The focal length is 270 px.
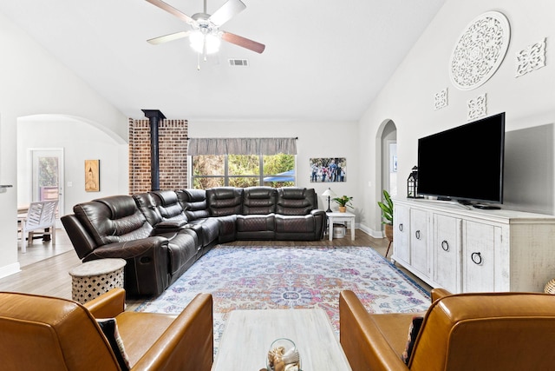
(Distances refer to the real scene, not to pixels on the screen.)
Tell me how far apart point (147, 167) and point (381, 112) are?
16.7 ft

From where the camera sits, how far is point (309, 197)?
18.3 ft

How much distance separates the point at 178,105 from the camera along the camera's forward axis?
5.51 metres

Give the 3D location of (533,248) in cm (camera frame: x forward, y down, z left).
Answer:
(176, 41, -168)

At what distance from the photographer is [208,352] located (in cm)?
140

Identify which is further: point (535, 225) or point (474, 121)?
point (474, 121)

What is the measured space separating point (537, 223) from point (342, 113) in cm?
444

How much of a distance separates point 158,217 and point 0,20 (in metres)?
2.94

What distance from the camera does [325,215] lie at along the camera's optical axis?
5.00m

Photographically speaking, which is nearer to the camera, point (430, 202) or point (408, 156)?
point (430, 202)

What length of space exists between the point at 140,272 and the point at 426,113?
3.72m

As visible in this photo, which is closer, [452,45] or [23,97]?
[452,45]

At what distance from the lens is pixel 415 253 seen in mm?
2914

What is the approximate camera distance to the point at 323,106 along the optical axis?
5.50 m

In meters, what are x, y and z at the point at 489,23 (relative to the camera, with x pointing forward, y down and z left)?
(2.44, -1.47, -1.92)

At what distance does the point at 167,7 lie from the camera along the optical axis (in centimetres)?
235

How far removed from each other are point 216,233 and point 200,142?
8.25 ft

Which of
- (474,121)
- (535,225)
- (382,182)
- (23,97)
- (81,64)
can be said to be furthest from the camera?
(382,182)

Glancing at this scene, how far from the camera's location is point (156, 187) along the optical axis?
589 centimetres

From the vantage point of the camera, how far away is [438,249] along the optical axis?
252cm

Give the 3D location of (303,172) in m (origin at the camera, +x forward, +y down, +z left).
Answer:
(6.23, -0.30, -0.61)

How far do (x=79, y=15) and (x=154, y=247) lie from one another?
3.11m

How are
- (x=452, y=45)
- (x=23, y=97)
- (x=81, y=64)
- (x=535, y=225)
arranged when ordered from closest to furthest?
1. (x=535, y=225)
2. (x=452, y=45)
3. (x=23, y=97)
4. (x=81, y=64)
